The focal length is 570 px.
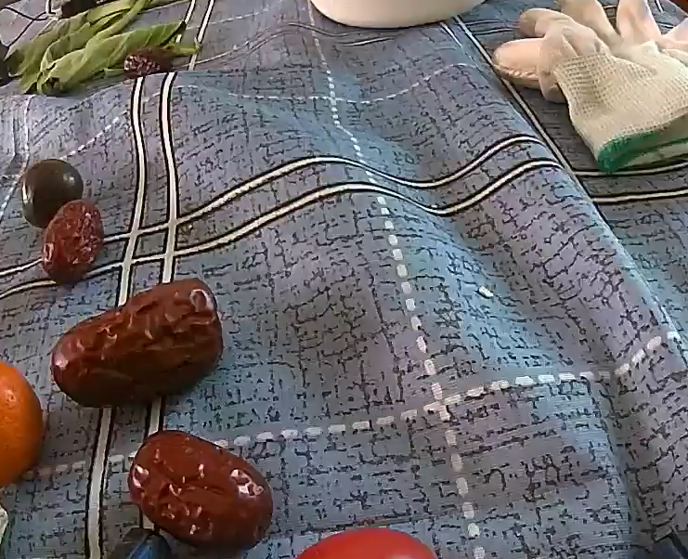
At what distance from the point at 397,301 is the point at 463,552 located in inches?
2.47

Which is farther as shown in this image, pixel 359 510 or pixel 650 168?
pixel 650 168

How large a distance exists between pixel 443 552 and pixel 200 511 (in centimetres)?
4.9

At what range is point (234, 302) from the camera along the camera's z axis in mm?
161

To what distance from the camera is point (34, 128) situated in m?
0.25

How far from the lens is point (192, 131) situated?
205 mm

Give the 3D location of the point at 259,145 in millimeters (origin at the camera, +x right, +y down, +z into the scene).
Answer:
(-29, -46, 190)

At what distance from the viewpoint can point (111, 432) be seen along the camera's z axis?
0.438 feet

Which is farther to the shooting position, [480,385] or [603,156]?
[603,156]

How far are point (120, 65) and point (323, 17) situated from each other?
0.12 metres

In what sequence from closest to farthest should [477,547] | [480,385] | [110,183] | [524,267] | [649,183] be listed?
[477,547] < [480,385] < [524,267] < [649,183] < [110,183]

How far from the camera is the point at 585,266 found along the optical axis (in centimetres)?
13.8

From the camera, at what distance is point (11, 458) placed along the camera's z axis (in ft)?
0.39

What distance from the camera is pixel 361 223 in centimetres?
15.9

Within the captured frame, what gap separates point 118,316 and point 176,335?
16 mm

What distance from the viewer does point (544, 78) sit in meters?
0.22

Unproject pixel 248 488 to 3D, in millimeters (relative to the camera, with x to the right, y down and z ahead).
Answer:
(-19, 40, 105)

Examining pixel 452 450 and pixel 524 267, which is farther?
pixel 524 267

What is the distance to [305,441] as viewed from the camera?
12.6 centimetres

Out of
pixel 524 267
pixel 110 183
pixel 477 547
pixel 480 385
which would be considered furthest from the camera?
pixel 110 183

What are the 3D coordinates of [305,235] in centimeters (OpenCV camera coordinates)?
(-1.1, -1.3, 16.4)

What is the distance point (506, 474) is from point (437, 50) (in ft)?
0.69

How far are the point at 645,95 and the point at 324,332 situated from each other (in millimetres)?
151
